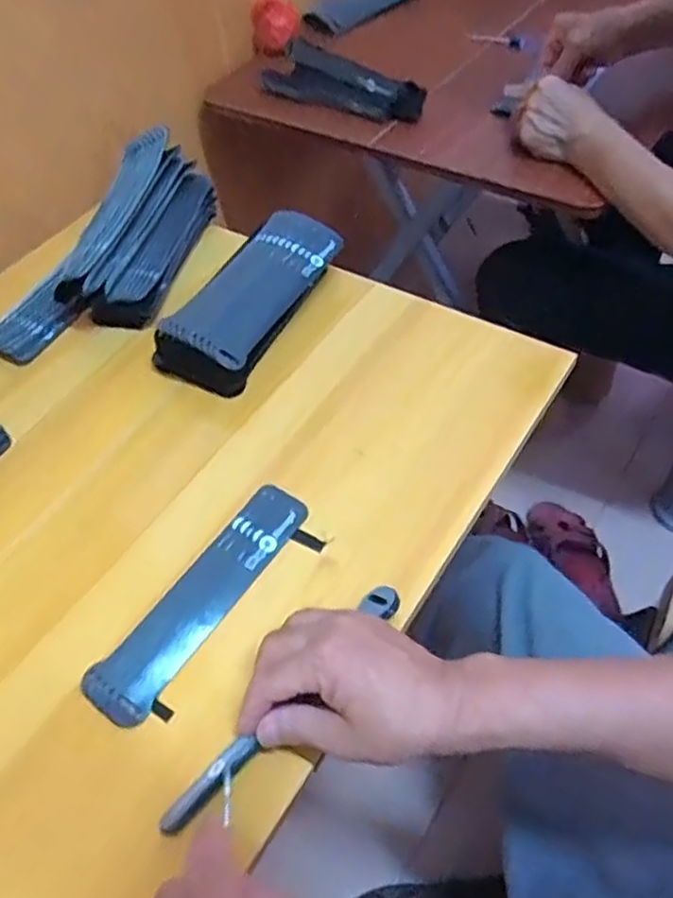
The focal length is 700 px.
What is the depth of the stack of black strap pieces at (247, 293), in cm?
66.4
